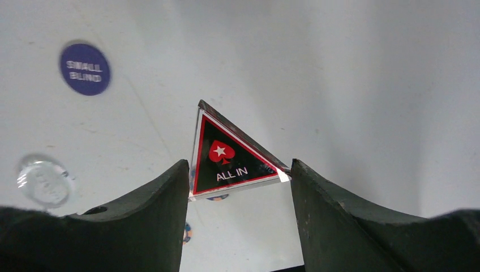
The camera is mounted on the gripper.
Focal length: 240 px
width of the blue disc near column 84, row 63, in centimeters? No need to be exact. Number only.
5
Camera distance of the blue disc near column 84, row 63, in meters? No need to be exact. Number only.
0.23
